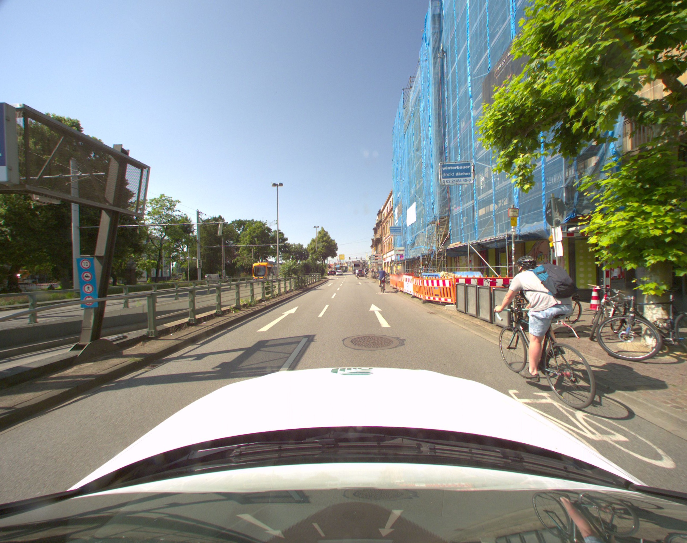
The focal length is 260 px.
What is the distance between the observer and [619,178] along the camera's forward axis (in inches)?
171

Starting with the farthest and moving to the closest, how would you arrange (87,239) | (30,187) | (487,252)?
(87,239)
(487,252)
(30,187)

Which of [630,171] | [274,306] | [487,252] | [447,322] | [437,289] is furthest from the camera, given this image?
[487,252]

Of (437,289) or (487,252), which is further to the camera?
(487,252)

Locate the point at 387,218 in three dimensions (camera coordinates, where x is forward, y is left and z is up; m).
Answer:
(53.70, -8.28, 10.55)

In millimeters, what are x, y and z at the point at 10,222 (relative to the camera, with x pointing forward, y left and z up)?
(18368, 24102, 3322)

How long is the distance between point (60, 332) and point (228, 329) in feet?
17.4

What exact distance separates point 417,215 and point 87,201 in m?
22.0

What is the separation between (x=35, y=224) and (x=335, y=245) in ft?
189

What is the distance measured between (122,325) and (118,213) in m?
6.66

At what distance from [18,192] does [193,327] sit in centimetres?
428

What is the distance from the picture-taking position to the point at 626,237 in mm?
4222

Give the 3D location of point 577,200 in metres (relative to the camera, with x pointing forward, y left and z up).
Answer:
(7.29, -6.51, 1.95)

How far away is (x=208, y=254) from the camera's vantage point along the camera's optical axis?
43305 millimetres

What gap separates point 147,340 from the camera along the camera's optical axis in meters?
5.72

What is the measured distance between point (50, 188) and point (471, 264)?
1665 centimetres

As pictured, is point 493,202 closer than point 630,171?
No

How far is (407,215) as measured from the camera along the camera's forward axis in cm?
2716

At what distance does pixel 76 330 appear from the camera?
831 cm

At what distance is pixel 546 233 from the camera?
302 inches

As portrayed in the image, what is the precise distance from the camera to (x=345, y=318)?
837cm

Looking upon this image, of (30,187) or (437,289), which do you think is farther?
(437,289)

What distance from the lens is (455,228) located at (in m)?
15.0
